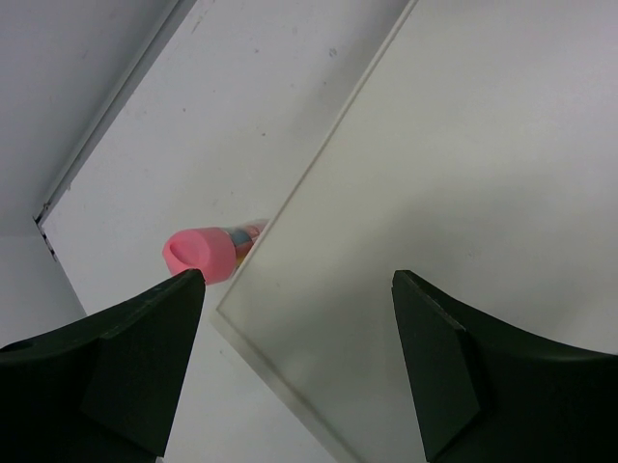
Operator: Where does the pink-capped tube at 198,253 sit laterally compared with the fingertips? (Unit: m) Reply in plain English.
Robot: Seen from the wrist camera, the pink-capped tube at 198,253 is offset from the fingertips by 0.069 meters left.
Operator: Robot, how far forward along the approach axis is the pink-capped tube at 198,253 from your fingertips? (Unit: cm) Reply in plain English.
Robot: The gripper's remaining advance to be level with the pink-capped tube at 198,253 is 6.8 centimeters.
